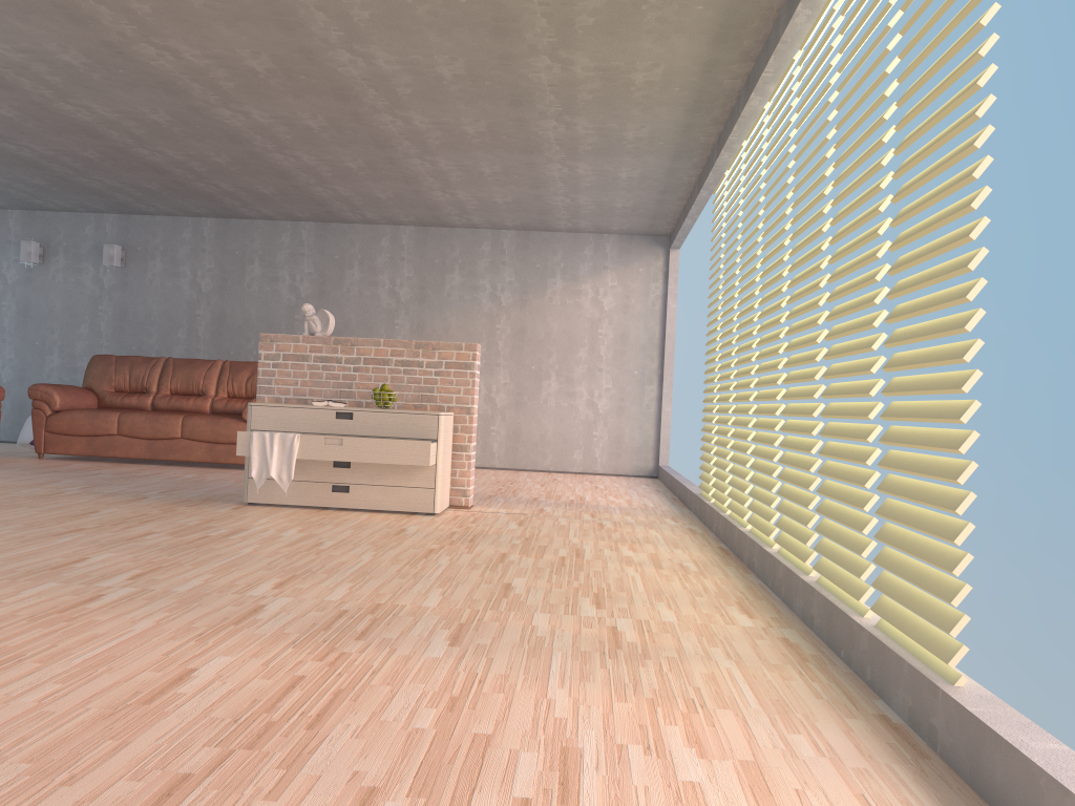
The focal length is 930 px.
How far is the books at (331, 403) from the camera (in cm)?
568.4
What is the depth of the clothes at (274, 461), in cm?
532.1
